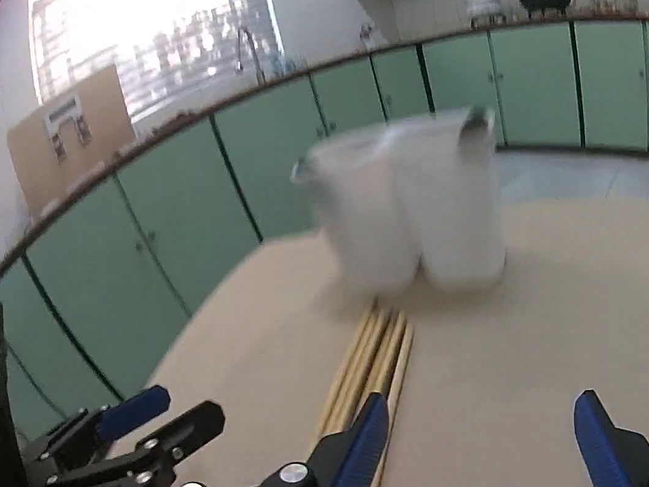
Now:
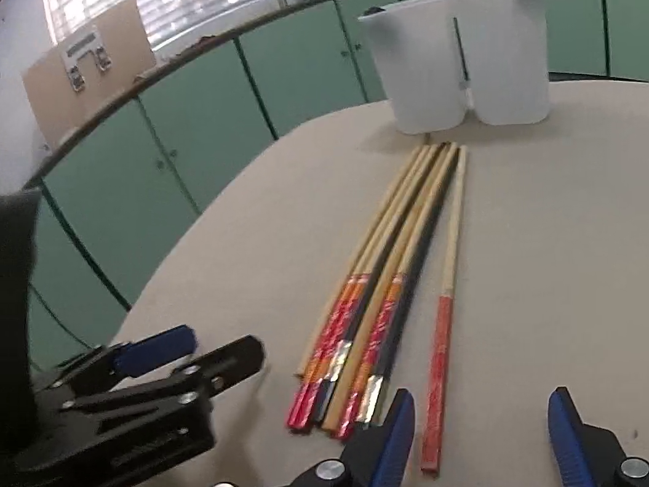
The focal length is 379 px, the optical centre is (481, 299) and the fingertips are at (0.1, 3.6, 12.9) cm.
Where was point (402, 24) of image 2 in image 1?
[341, 188]
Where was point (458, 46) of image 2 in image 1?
[401, 206]
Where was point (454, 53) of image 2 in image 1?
[398, 212]
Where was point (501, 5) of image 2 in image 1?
[442, 162]
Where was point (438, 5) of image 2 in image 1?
[377, 166]
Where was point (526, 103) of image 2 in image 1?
[476, 260]
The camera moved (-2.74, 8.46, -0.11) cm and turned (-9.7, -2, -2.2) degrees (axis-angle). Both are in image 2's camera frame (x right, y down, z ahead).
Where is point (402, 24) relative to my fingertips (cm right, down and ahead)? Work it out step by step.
In image 1: (341, 188)
Lens distortion: too large to triangulate
Estimated depth ~ 22.6 cm
Right of the camera ~ -6.0 cm
Down from the camera ~ -20.8 cm
Offset = (right, down, depth) - fingertips = (-6.0, -20.8, 22.6) - (0.1, 3.6, 12.9) = (-6.1, -24.4, 9.7) cm
Between the fingers? no
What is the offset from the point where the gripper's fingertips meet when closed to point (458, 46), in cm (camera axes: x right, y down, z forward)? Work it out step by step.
In image 1: (401, 206)
Lens distortion: too large to triangulate
Estimated depth ~ 25.2 cm
Right of the camera ~ -1.8 cm
Down from the camera ~ -20.1 cm
Offset = (right, down, depth) - fingertips = (-1.8, -20.1, 25.2) - (0.1, 3.6, 12.9) = (-1.9, -23.7, 12.3) cm
Between the fingers? no
